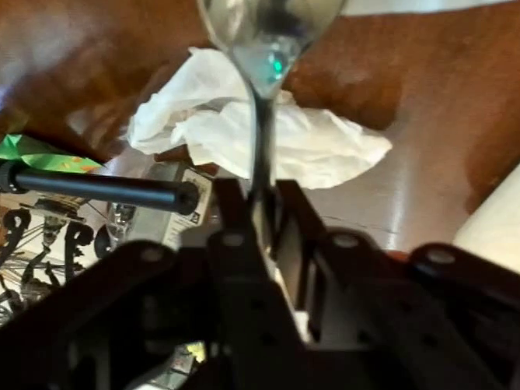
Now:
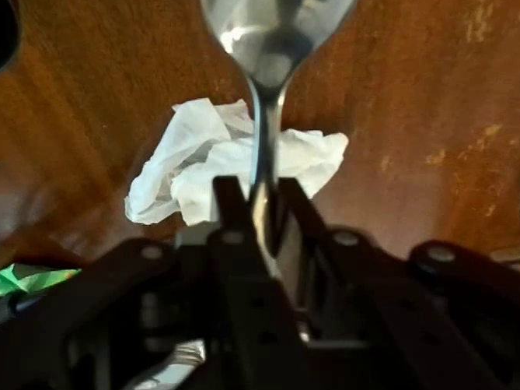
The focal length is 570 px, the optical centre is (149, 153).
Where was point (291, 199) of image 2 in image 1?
on the gripper
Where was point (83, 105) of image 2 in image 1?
[85, 17]
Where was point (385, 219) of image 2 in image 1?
[420, 211]
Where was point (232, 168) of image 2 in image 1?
[243, 132]
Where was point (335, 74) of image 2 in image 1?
[396, 68]
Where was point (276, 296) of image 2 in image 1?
on the gripper
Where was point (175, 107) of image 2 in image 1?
[192, 50]
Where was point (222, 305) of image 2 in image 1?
on the gripper
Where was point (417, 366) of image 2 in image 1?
on the gripper
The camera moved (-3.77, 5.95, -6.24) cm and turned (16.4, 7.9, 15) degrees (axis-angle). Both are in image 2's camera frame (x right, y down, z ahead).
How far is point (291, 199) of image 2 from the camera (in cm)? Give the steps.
In image 1: it moves with the camera, so can't triangulate
Depth by eye ≈ 15.1 cm
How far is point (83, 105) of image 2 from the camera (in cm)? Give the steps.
In image 1: (85, 17)
Lens distortion: small
Without the rotation = (85, 17) rotated by (-16.4, -7.9, -15) degrees = (-6, 211)
Shift in y = 211 - 105 = 106 px
Pixels from centre = 211 - 153 = 58 px
Depth = (focal length * move down - pixels from centre * move ahead) / shift = (570 * 5.95 - 58 * (-6.24)) / 106 = (3391.5 - (-361.92)) / 106 = 3753.42 / 106 = 35.4 cm
